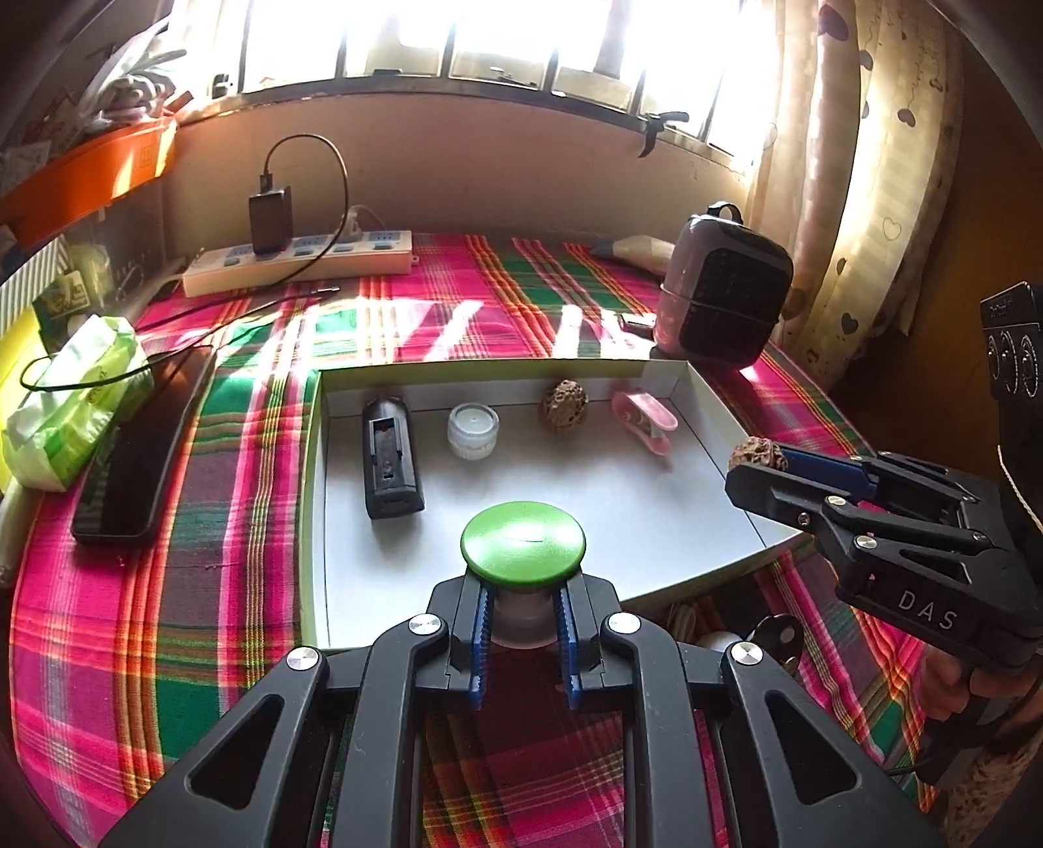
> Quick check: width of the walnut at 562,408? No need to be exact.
3cm
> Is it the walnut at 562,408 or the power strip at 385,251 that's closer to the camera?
the walnut
